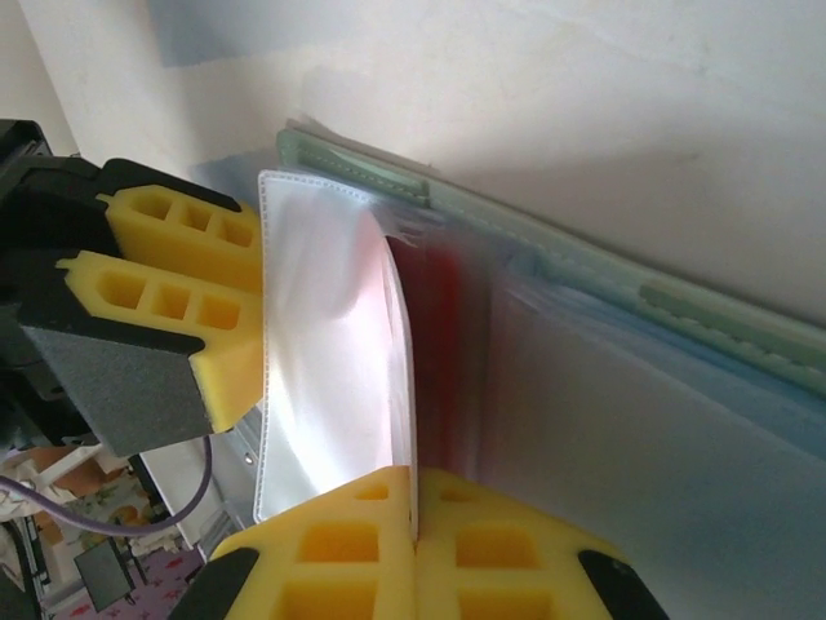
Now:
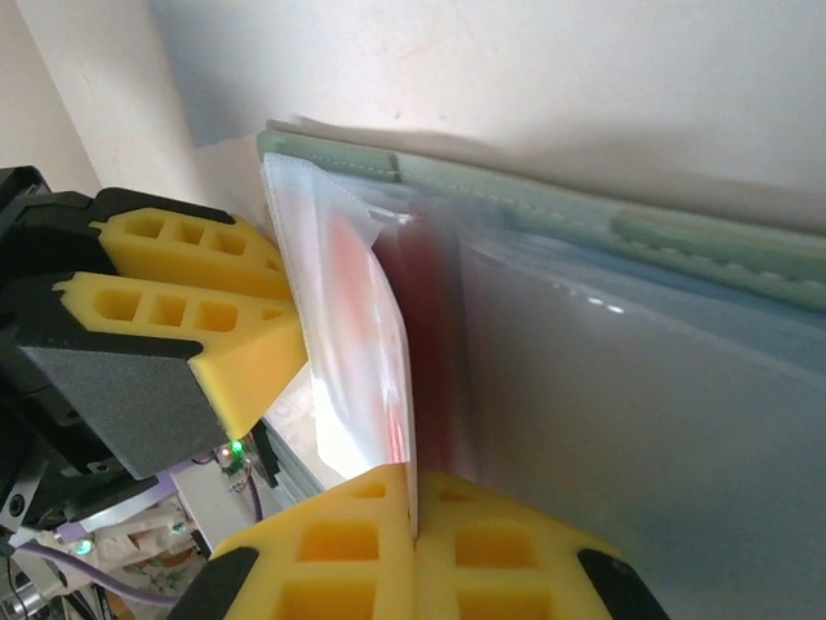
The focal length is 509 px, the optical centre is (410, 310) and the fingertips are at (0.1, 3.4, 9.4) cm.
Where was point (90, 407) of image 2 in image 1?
[81, 388]
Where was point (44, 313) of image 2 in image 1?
[47, 291]
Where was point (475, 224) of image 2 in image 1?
[507, 263]
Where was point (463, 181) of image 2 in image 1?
[496, 219]
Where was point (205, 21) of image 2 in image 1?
out of view
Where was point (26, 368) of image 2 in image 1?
[20, 344]
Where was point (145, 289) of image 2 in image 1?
[149, 276]
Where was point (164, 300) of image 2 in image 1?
[168, 289]
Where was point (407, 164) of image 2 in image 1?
[438, 192]
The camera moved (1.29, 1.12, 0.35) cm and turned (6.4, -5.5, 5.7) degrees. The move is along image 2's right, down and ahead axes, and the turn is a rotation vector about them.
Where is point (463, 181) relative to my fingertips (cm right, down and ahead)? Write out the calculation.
In image 1: (496, 219)
Lens distortion: small
With the camera's turn undone = (496, 219) rotated by (-6.4, 5.5, -5.7) degrees = (539, 265)
Disparity in y = 265 - 181 = 84 px
Pixels from centre = 265 - 310 = -45 px
Depth = (focal length * move down - pixels from centre * move ahead) / disparity = (509 * 1.12 - (-45) * 0.35) / 84 = (570.08 - (-15.75)) / 84 = 585.83 / 84 = 7.0 cm
Right of the camera = (x - centre x) * depth / focal length = (463 - 410) * 7.0 / 509 = 0.7 cm
Down from the camera = (y - centre y) * depth / focal length = (181 - 310) * 7.0 / 509 = -1.8 cm
Offset = (right, down, depth) - fingertips = (0.7, -1.8, 7.0) - (0.1, 3.4, 9.4) = (0.6, -5.2, -2.4) cm
Between the fingers? no
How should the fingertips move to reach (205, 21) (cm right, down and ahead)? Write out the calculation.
In image 1: out of view, so can't triangulate
Depth by eye: about 13.2 cm
Right of the camera = (x - centre x) * depth / focal length = (205 - 410) * 13.2 / 509 = -5.3 cm
Down from the camera = (y - centre y) * depth / focal length = (21 - 310) * 13.2 / 509 = -7.5 cm
Offset = (right, down, depth) - fingertips = (-5.3, -7.5, 13.2) - (0.1, 3.4, 9.4) = (-5.4, -10.9, 3.8) cm
Between the fingers? no
